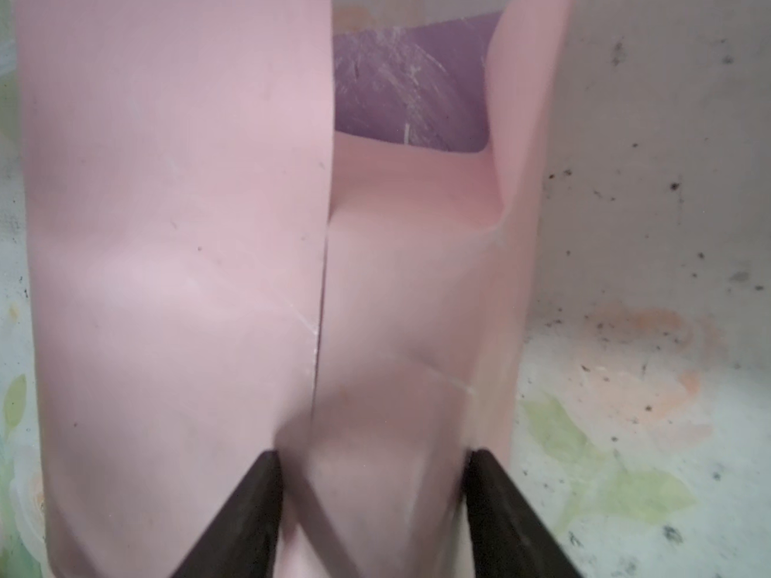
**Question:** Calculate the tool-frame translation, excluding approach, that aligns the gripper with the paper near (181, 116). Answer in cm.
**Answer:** Left by 3.9 cm; up by 7.4 cm

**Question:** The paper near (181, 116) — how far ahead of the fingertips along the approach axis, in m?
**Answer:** 0.023 m

